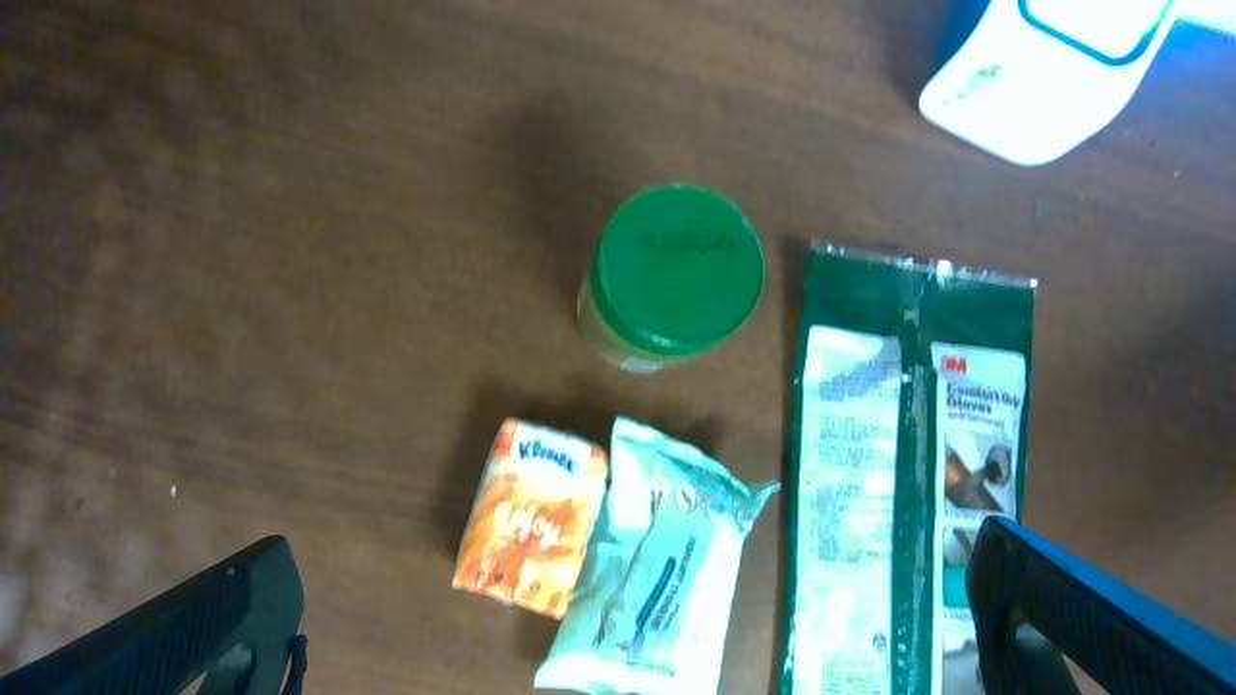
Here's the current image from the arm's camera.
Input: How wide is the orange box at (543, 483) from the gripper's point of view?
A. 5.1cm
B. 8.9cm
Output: A. 5.1cm
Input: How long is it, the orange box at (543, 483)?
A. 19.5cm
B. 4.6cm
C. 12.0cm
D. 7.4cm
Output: D. 7.4cm
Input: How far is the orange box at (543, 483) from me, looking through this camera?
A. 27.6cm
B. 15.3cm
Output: A. 27.6cm
